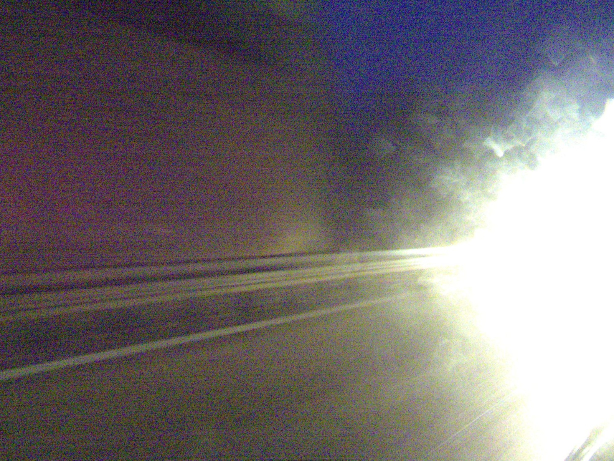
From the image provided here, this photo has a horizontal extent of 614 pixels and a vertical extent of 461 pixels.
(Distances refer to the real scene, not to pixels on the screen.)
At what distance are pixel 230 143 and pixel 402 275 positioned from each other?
565 cm

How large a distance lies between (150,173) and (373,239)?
29.6 feet

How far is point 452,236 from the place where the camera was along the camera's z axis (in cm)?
1481

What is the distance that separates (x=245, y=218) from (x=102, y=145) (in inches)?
107

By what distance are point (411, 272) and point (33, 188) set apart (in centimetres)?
1026

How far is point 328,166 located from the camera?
1413cm

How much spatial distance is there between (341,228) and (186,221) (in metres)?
8.81

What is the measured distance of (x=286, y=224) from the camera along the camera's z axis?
8026 millimetres

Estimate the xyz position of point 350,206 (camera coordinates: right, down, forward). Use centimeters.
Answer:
(186, -98, 1638)

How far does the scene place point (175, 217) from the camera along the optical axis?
6.48 m

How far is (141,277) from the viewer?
225 inches

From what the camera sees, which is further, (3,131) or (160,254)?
(160,254)

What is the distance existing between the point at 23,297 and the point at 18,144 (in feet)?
6.58

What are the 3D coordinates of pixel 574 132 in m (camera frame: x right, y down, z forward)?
(37.73, -13.29, 53.71)

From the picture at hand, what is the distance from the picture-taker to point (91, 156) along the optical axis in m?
5.66

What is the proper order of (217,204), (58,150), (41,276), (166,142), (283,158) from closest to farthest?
(41,276) → (58,150) → (166,142) → (217,204) → (283,158)

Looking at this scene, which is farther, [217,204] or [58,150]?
[217,204]

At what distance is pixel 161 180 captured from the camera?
635 cm

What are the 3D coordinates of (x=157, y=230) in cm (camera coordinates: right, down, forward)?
(-245, 0, 625)

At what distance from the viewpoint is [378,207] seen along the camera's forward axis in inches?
663

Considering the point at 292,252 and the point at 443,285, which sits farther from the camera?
the point at 443,285

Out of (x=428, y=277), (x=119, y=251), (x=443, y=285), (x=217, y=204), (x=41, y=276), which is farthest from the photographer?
(x=428, y=277)

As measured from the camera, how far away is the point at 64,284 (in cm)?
510
